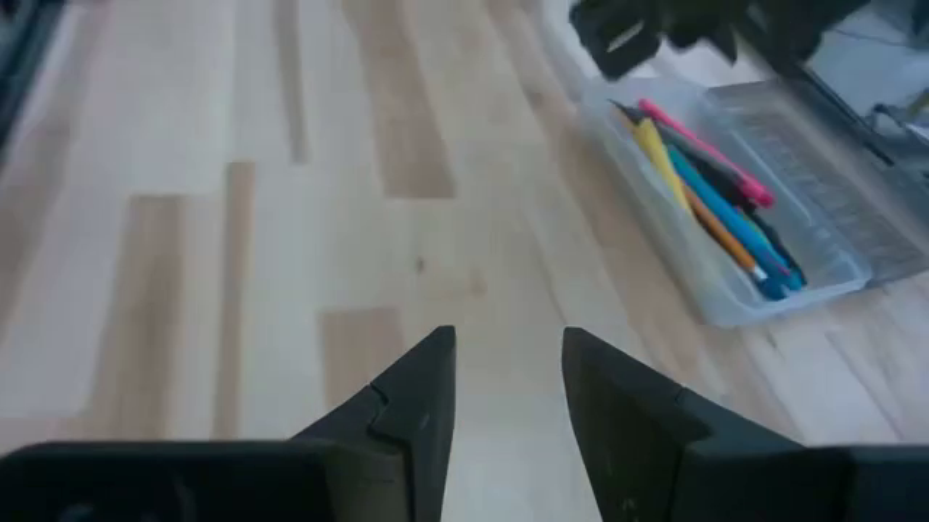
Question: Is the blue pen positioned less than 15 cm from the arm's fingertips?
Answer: No

